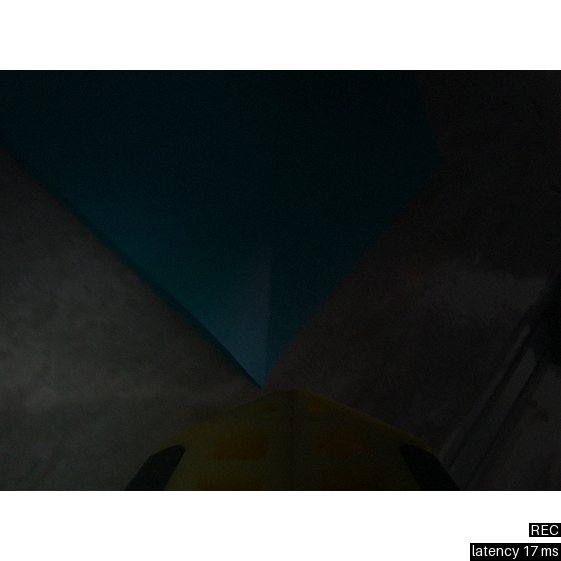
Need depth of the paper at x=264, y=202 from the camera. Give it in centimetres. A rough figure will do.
approximately 8 centimetres
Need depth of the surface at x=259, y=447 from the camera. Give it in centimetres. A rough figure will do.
approximately 7 centimetres
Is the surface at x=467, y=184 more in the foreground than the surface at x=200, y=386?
no
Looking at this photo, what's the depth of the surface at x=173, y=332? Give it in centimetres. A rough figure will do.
approximately 8 centimetres
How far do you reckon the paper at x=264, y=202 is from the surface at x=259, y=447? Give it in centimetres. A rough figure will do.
approximately 5 centimetres
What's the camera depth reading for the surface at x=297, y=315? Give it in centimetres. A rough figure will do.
approximately 9 centimetres
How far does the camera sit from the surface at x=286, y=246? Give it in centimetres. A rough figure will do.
approximately 9 centimetres
